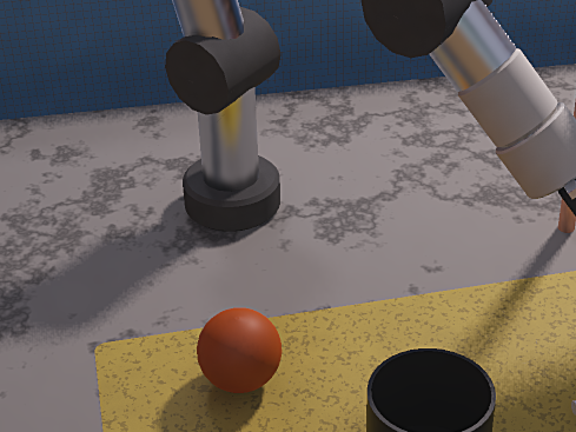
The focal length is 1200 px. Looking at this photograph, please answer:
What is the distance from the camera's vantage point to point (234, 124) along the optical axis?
107.3cm

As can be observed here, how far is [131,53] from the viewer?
52.84 inches

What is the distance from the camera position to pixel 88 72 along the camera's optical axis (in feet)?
4.42

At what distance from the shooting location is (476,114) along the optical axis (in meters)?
0.87

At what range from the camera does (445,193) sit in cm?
116.4

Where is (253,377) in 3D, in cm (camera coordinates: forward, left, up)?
(91.6, 2.6, -12.3)

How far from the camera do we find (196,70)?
1034 millimetres

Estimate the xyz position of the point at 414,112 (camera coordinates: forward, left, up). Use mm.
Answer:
(1287, -136, 112)

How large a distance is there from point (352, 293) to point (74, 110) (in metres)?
0.48

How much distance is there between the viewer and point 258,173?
112.8 cm

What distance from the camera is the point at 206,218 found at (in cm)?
111.6

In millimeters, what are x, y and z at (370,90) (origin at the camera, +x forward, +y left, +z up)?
(1327, -92, 140)

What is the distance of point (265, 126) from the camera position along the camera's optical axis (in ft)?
4.17
